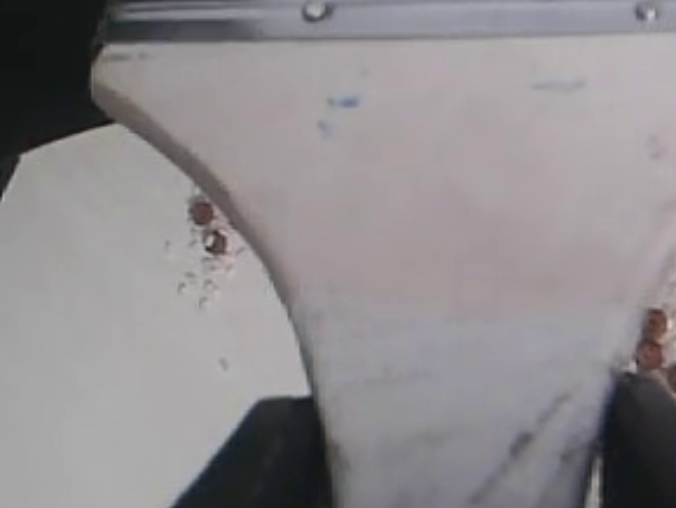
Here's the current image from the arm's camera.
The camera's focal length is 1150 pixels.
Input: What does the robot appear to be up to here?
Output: Probably sweeping up small bits
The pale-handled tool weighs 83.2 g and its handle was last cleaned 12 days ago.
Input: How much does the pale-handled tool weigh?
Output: The pale-handled tool weighs 83.2 g.
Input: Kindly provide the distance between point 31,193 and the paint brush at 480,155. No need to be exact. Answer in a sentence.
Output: The segment joining point 31,193 and the paint brush at 480,155 has a length of 35 cm.
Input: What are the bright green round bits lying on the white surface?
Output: They're reddish-brown, not green
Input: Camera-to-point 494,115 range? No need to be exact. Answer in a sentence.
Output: From the lens, point 494,115 is about 11 cm away.
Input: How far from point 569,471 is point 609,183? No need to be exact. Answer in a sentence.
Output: A string stretched from point 609,183 to point 569,471 would measure 3 cm.
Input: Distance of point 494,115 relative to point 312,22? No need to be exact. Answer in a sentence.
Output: The vector from point 312,22 to point 494,115 has a length of 2 cm.
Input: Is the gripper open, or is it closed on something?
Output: It is closed around the pale handle.
